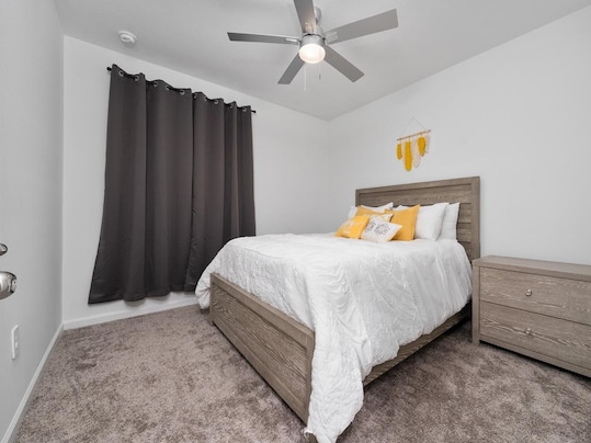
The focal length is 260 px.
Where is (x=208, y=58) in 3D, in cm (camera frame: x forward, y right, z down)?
(256, -81, -156)

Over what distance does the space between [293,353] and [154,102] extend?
263 cm

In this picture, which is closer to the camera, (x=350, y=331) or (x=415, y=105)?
(x=350, y=331)

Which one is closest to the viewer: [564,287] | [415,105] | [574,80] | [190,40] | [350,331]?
[350,331]

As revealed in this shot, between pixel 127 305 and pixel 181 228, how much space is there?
2.79ft

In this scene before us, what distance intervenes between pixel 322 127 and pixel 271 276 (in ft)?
10.3

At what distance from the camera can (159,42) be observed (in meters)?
2.36

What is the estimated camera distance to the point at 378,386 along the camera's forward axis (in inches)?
57.1

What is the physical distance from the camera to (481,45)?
7.09 feet

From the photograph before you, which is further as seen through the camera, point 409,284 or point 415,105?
point 415,105

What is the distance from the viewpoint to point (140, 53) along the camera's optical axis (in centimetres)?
254

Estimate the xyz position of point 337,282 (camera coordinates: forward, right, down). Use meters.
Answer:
(1.25, 0.21, 0.30)

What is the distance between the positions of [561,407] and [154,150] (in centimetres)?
345

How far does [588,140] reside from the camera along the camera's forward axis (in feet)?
5.57

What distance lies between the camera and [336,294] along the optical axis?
122 centimetres

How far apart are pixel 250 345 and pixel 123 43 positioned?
274cm

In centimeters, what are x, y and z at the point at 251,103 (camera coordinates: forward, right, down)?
(332, -53, -148)

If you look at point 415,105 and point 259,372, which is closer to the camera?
point 259,372

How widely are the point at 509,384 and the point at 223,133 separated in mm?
3184

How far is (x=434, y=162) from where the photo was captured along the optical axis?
264 cm

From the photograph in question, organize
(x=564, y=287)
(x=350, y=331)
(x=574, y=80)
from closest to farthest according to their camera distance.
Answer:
(x=350, y=331), (x=564, y=287), (x=574, y=80)

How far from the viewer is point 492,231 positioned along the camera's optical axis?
2.20 meters

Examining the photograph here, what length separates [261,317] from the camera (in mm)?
1564
